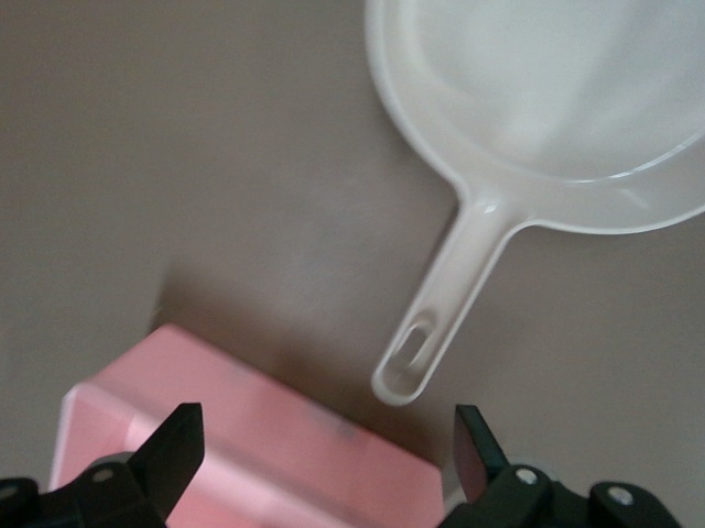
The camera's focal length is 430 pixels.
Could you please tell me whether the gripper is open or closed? The gripper is open.
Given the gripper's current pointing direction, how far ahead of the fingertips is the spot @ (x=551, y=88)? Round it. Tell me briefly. The spot @ (x=551, y=88): 4 inches.
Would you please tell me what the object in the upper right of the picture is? It is a white, round, pan-like item with a handle that has a hole near its end.
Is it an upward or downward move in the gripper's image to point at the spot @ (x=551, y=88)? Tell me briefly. Move up in the image.
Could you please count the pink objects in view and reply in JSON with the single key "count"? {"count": 1}
